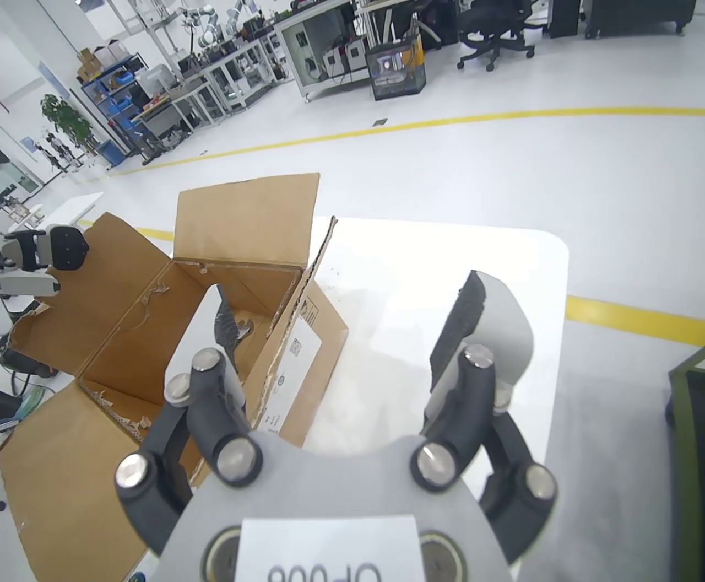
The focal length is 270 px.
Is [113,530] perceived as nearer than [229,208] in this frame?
Yes

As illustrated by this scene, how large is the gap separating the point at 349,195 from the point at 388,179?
0.278 meters

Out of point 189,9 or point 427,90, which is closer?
point 427,90

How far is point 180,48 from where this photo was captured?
4.368 m

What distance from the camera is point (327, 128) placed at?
2.568m

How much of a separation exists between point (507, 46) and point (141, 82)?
211.25 inches

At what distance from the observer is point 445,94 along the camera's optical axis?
2.176 metres

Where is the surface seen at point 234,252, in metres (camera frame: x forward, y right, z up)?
(0.376, -0.155, 0.044)

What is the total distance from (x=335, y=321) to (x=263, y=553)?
345mm

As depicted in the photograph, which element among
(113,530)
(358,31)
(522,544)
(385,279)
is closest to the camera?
(522,544)

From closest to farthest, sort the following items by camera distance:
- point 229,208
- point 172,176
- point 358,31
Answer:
point 229,208
point 358,31
point 172,176

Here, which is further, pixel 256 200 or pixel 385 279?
pixel 385 279

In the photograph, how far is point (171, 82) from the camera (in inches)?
168.95

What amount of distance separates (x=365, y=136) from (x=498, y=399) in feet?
8.127

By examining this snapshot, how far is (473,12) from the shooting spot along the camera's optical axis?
2.067 meters

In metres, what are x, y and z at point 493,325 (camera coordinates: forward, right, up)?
(0.083, 0.048, -0.013)

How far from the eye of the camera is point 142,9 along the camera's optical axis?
3.903m

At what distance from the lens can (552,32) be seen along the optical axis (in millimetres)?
2194

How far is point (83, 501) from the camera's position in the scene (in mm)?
214

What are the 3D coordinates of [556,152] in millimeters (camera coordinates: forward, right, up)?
(1359, 1172, 720)

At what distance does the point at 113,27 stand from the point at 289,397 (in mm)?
7401

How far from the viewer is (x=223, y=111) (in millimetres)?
4312

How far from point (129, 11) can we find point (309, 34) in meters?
3.906
